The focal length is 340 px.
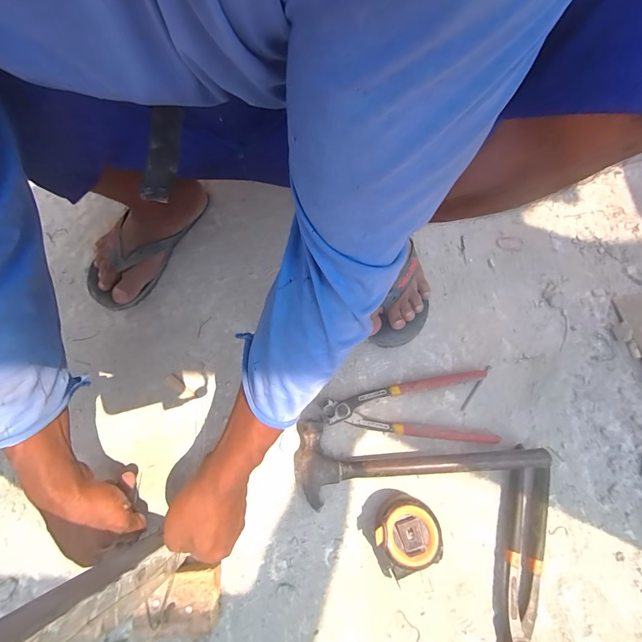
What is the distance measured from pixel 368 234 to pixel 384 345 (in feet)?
0.97

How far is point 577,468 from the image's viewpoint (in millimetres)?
414

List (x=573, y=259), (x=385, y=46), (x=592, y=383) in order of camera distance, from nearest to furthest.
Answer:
(x=385, y=46)
(x=592, y=383)
(x=573, y=259)

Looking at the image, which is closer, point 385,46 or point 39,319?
point 385,46

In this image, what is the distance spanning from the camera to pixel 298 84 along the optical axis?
13.7 centimetres

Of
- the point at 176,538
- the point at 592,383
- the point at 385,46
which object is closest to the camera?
the point at 385,46

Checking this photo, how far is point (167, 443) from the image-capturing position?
42.1cm

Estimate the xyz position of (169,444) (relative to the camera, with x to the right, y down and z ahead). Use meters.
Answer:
(-0.188, 0.153, 0.420)

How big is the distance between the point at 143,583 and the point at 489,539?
359 mm

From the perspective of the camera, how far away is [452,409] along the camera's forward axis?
439mm

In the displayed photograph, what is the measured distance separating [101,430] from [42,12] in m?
0.42

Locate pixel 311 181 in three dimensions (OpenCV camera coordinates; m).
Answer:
(-0.005, -0.069, 0.167)

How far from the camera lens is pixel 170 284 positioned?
0.50 metres

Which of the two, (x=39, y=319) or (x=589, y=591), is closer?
(x=39, y=319)

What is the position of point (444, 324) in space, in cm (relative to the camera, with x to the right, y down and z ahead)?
(17.6, 0.5, 48.2)

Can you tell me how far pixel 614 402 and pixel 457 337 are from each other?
0.698 ft

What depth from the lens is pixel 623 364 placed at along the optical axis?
0.46 m

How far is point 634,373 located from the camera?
0.45 metres

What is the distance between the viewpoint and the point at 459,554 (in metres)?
0.38

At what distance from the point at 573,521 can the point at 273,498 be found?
35.2 centimetres

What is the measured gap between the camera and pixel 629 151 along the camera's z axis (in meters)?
0.15

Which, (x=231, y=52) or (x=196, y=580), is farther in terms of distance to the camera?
(x=196, y=580)

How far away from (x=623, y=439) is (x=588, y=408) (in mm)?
51
